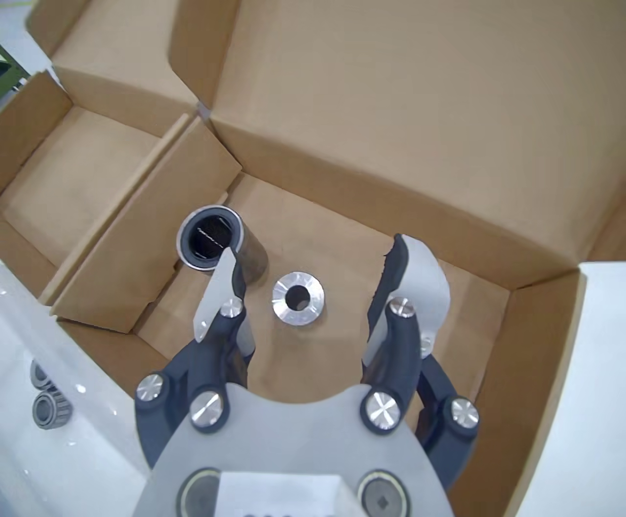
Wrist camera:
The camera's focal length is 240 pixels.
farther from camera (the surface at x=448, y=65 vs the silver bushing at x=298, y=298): The silver bushing at x=298, y=298.
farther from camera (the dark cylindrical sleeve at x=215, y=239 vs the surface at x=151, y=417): The dark cylindrical sleeve at x=215, y=239.
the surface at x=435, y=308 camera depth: 8.6 cm.
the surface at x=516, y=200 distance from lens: 13.4 cm.
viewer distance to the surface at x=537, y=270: 14.8 cm.
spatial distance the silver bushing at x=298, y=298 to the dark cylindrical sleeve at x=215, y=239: 8.7 cm.
